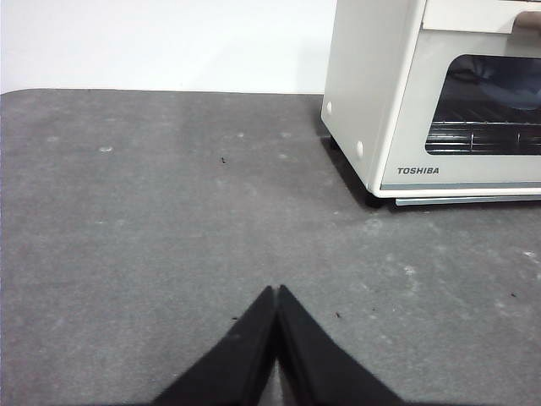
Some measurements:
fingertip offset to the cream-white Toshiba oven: right: 0.13 m, up: 0.03 m, forward: 0.23 m
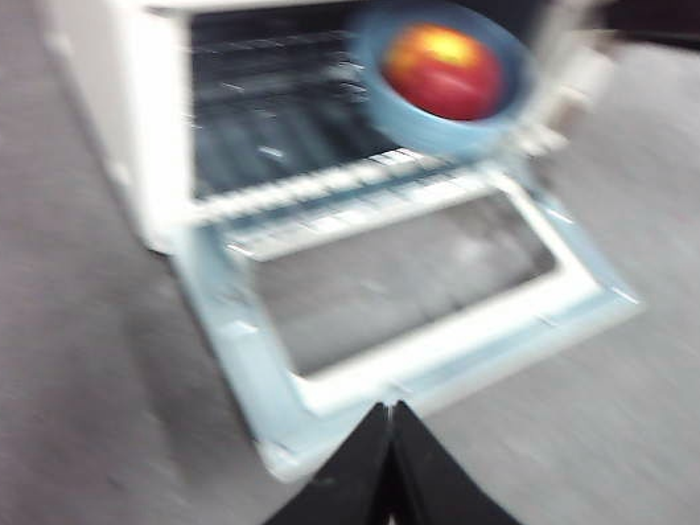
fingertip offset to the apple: right: 0.03 m, up: 0.06 m, forward: 0.33 m
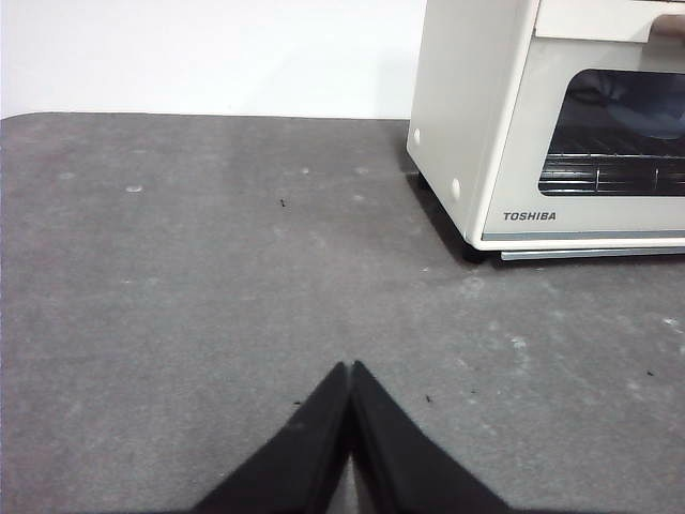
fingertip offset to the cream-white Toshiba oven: right: 0.13 m, up: 0.03 m, forward: 0.23 m
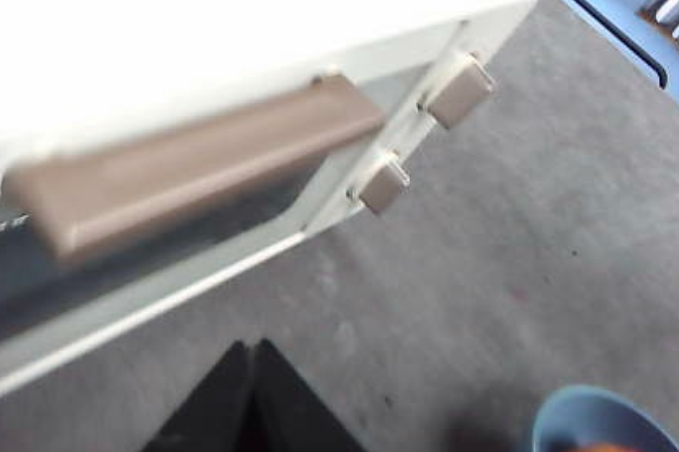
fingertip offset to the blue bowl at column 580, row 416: right: 0.19 m, down: 0.20 m, forward: 0.25 m
